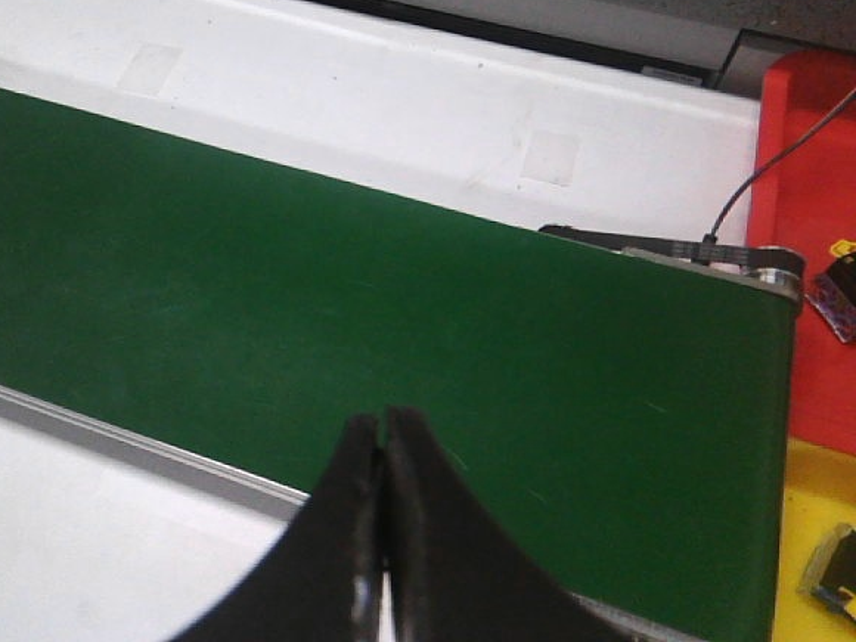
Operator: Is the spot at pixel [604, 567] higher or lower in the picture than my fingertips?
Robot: Lower.
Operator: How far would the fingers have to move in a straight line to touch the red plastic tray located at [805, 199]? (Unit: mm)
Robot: 397 mm.
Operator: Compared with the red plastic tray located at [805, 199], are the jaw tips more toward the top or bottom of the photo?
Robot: Bottom.
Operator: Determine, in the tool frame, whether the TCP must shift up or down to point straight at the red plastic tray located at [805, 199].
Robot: Down.
